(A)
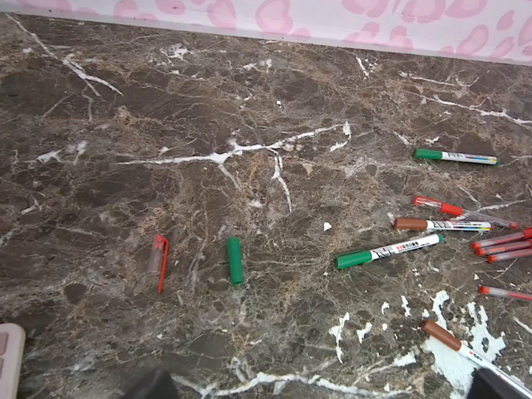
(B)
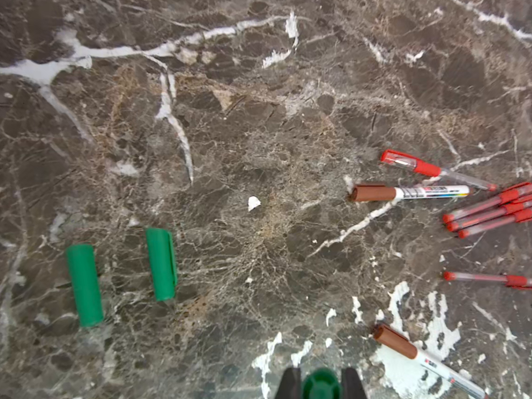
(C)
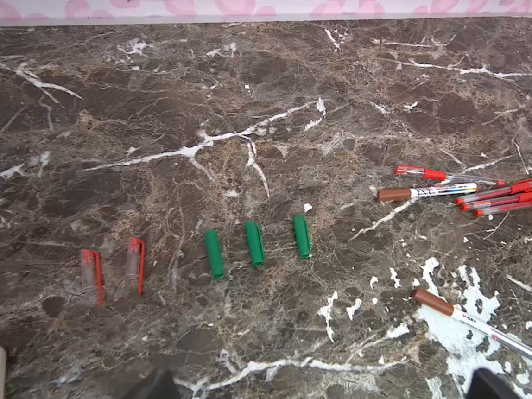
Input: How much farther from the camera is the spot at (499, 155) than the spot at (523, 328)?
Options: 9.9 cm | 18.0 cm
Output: 9.9 cm
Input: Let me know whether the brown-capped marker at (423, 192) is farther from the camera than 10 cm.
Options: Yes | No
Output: Yes
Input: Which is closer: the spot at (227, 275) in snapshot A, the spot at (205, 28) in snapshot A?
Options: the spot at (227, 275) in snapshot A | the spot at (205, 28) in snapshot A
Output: the spot at (227, 275) in snapshot A
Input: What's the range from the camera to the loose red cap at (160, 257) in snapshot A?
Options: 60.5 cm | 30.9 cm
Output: 30.9 cm
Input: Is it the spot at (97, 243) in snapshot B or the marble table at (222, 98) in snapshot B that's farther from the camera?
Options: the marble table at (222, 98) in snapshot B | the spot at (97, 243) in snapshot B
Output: the marble table at (222, 98) in snapshot B
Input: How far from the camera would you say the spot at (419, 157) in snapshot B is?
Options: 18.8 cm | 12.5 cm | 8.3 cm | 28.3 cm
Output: 28.3 cm
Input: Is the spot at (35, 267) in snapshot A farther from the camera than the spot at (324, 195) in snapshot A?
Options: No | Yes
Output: No
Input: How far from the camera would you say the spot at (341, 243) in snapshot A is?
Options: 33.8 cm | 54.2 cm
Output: 33.8 cm
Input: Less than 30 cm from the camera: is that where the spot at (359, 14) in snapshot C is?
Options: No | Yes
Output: No
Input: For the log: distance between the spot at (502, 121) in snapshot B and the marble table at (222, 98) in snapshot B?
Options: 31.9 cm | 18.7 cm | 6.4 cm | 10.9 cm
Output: 31.9 cm
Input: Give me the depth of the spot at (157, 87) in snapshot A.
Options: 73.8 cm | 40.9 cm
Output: 40.9 cm
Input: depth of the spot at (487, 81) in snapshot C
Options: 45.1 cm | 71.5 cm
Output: 45.1 cm
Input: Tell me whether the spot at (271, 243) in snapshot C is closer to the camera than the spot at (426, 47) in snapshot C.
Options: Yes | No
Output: Yes
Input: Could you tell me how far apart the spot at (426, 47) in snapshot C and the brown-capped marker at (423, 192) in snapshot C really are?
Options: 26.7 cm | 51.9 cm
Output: 26.7 cm
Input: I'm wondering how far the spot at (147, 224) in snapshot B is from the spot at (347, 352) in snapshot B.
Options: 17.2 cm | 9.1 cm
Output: 17.2 cm
